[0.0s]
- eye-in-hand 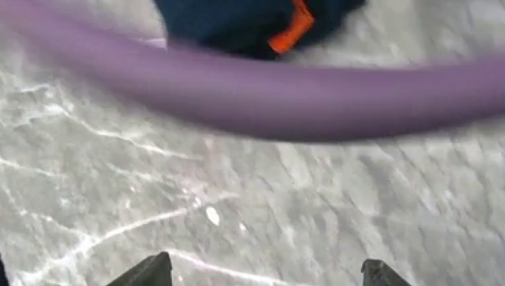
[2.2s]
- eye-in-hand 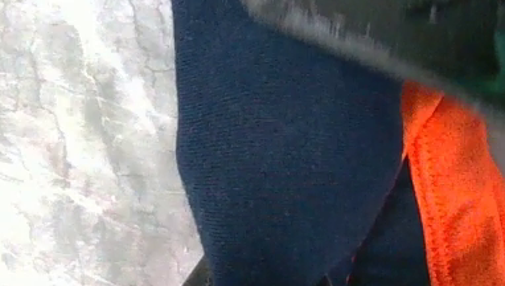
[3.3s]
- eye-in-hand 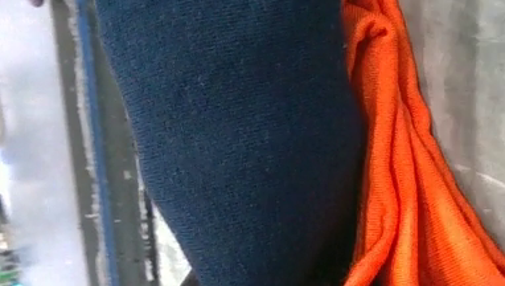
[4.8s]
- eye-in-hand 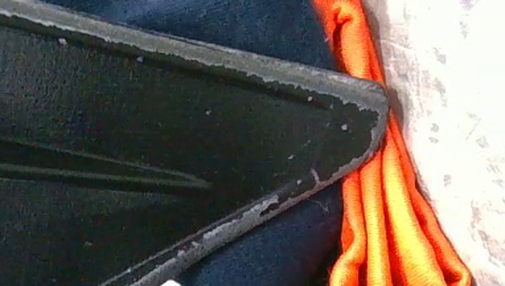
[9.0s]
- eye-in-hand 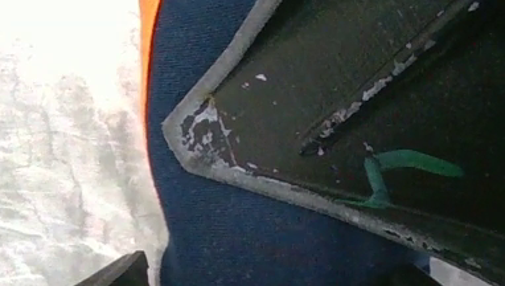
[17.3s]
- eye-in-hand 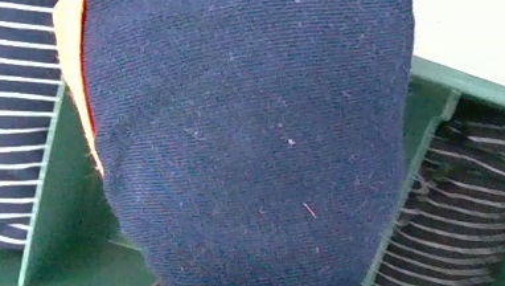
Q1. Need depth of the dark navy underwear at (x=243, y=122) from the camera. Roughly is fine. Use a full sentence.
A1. The camera sees the dark navy underwear at (x=243, y=122) at a depth of 4 in.

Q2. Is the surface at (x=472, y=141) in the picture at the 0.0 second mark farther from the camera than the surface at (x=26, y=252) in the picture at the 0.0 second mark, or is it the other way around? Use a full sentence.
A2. Of the surface at (x=472, y=141) in the picture at the 0.0 second mark and the surface at (x=26, y=252) in the picture at the 0.0 second mark, the one sitting further away is the surface at (x=26, y=252) in the picture at the 0.0 second mark.

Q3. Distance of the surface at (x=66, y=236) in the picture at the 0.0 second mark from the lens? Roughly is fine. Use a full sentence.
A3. From the lens, the surface at (x=66, y=236) in the picture at the 0.0 second mark is about 12 in away.

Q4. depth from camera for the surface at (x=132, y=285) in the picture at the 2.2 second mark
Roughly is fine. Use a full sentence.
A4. Relative to the camera, the surface at (x=132, y=285) in the picture at the 2.2 second mark sits at a depth of 7 in.

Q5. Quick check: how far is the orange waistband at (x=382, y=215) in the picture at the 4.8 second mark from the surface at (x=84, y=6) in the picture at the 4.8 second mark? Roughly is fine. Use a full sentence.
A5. Measured in 3D, the distance from the orange waistband at (x=382, y=215) in the picture at the 4.8 second mark to the surface at (x=84, y=6) in the picture at the 4.8 second mark is 3 in.

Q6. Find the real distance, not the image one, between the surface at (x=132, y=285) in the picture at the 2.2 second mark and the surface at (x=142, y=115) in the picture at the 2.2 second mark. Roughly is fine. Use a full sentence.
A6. From the surface at (x=132, y=285) in the picture at the 2.2 second mark to the surface at (x=142, y=115) in the picture at the 2.2 second mark it is 2 in.

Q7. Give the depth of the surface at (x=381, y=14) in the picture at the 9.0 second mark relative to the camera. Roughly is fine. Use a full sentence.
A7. The picture puts the surface at (x=381, y=14) in the picture at the 9.0 second mark at a depth of 4 in.

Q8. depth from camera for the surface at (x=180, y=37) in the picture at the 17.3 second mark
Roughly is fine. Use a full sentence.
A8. Along the camera's viewing axis, the surface at (x=180, y=37) in the picture at the 17.3 second mark is 4 in out.

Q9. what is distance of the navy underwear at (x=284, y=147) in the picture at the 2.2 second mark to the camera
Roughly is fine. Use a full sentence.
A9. From the lens, the navy underwear at (x=284, y=147) in the picture at the 2.2 second mark is about 4 in away.

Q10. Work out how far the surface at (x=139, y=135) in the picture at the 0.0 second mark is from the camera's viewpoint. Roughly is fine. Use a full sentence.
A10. Along the camera's viewing axis, the surface at (x=139, y=135) in the picture at the 0.0 second mark is 11 in out.

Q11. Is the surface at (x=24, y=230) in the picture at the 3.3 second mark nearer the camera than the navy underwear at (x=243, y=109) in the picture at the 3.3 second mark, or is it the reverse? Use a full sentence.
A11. Looking at the surface at (x=24, y=230) in the picture at the 3.3 second mark and the navy underwear at (x=243, y=109) in the picture at the 3.3 second mark, the camera sits closer to the navy underwear at (x=243, y=109) in the picture at the 3.3 second mark.

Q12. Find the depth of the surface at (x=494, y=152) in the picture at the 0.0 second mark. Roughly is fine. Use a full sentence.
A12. The surface at (x=494, y=152) in the picture at the 0.0 second mark appears at a camera distance of 9 in.

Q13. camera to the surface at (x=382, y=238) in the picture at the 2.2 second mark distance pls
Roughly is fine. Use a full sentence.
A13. The scene depth at the surface at (x=382, y=238) in the picture at the 2.2 second mark is 6 in.

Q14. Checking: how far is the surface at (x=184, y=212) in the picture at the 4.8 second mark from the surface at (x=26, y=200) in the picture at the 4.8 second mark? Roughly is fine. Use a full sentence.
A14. The surface at (x=184, y=212) in the picture at the 4.8 second mark and the surface at (x=26, y=200) in the picture at the 4.8 second mark are 1 in apart.

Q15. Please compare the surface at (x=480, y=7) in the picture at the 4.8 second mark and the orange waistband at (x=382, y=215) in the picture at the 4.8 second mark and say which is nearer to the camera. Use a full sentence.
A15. Of the two, the surface at (x=480, y=7) in the picture at the 4.8 second mark and the orange waistband at (x=382, y=215) in the picture at the 4.8 second mark, the one nearest the camera is the surface at (x=480, y=7) in the picture at the 4.8 second mark.

